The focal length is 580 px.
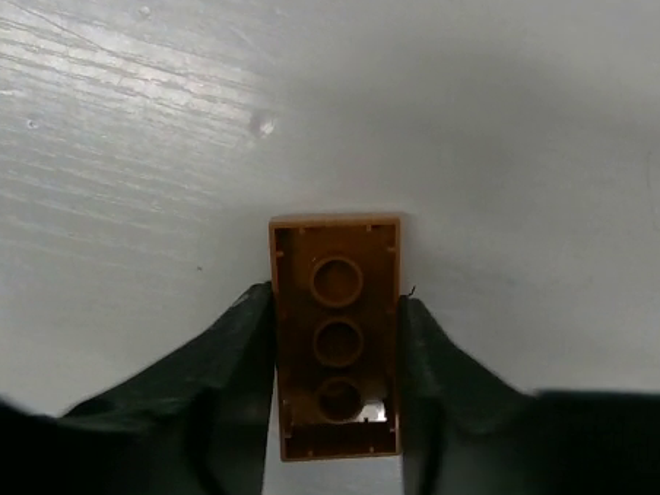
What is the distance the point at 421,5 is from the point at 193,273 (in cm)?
8.8

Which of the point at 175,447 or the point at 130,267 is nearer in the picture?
the point at 175,447

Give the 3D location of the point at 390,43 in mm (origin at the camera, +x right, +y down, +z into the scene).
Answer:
(15, -50, 140)

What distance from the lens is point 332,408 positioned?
14.4 centimetres

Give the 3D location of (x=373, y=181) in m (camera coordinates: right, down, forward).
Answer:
(0.011, -0.017, 0.147)

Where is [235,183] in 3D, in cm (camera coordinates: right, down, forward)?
(-2.3, -1.6, 14.6)

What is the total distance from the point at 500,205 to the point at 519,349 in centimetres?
4.2

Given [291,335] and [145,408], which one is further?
[291,335]

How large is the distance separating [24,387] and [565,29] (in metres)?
0.168

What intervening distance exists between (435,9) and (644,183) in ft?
0.240

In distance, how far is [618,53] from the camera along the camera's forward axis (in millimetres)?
143

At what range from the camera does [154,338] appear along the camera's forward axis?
6.04 inches

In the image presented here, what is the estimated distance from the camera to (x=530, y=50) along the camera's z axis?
14.2 centimetres

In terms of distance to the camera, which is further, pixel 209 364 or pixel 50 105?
pixel 50 105

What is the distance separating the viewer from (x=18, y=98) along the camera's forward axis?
0.456ft

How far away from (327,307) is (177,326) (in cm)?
4.2

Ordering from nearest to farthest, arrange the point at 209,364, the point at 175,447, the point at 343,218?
the point at 175,447 → the point at 209,364 → the point at 343,218

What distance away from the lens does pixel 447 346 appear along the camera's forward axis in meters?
0.103

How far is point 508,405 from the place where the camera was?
7.5cm

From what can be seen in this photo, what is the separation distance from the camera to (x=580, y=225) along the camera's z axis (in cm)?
15.2

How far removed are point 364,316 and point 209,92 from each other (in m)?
0.066

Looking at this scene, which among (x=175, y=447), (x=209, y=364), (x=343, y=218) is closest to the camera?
(x=175, y=447)

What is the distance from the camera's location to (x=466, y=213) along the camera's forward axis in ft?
0.492
